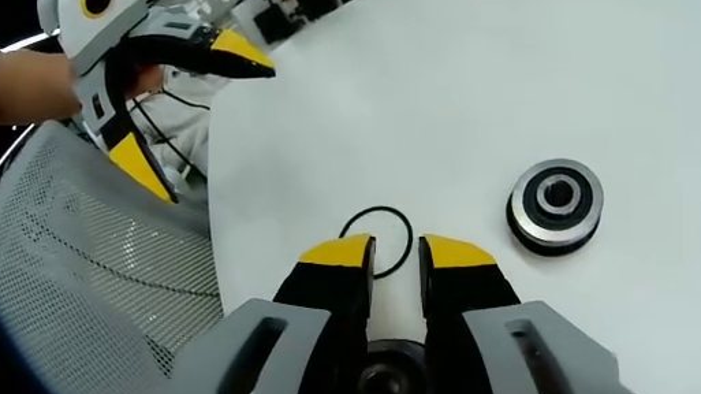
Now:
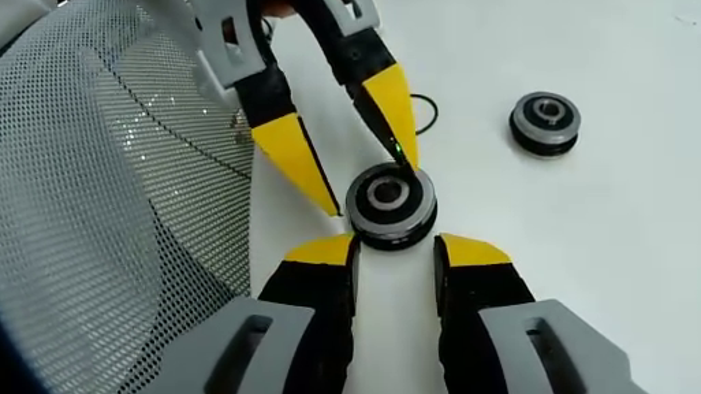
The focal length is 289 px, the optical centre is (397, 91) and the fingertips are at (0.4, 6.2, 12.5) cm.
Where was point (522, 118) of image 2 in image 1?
[527, 217]
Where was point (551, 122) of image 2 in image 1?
[564, 217]
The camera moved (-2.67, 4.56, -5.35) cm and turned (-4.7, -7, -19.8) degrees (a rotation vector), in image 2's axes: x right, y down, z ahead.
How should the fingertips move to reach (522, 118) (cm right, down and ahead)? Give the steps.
Same point in image 1: (527, 217)
Lens distortion: too large to triangulate
Depth ≈ 15.1 cm
Right of the camera ≈ 7.0 cm
Down from the camera ≈ 1.5 cm
Offset = (right, down, depth) - fingertips = (7.0, 1.5, 15.1) - (0.4, 6.2, 12.5) = (6.6, -4.7, 2.6) cm
Between the fingers? no
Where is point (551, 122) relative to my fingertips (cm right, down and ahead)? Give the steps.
Same point in image 1: (564, 217)
Lens distortion: too large to triangulate
Depth ≈ 14.4 cm
Right of the camera ≈ 8.6 cm
Down from the camera ≈ 1.7 cm
Offset = (right, down, depth) - fingertips = (8.6, 1.7, 14.4) - (0.4, 6.2, 12.5) = (8.2, -4.5, 1.9) cm
Between the fingers? no
